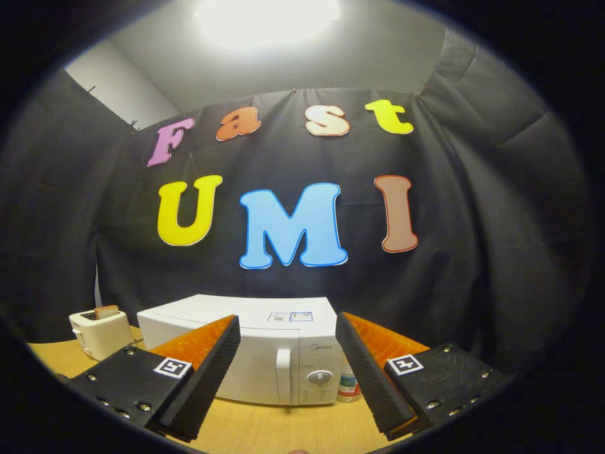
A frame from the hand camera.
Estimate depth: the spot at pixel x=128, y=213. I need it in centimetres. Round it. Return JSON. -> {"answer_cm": 70}
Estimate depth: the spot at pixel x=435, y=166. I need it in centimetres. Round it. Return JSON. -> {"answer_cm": 67}
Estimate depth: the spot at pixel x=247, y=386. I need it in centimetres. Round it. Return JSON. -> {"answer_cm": 24}
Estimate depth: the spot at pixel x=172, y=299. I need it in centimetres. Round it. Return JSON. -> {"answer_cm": 62}
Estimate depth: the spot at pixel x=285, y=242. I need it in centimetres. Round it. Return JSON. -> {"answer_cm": 65}
